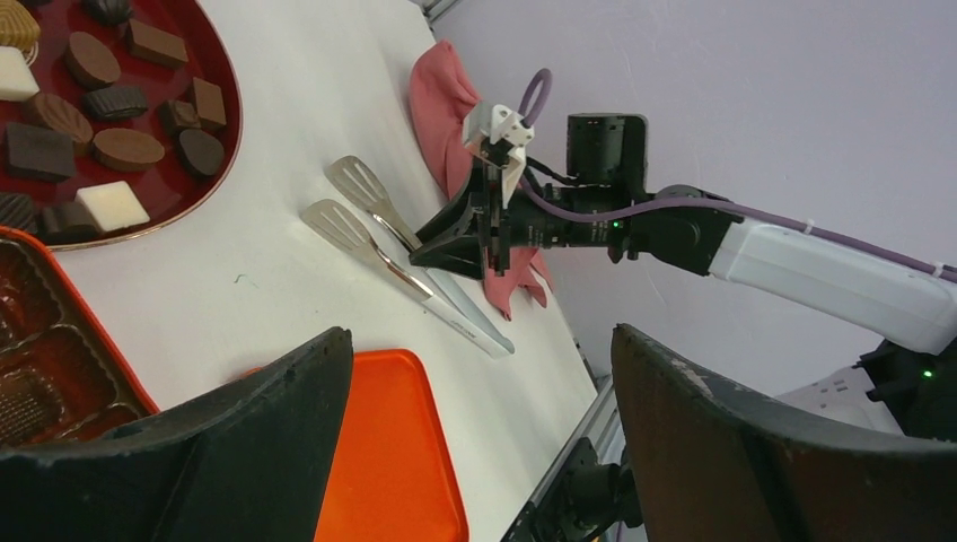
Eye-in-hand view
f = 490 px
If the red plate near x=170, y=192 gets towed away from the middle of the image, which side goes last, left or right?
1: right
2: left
1
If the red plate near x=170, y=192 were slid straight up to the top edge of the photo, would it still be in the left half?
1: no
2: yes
2
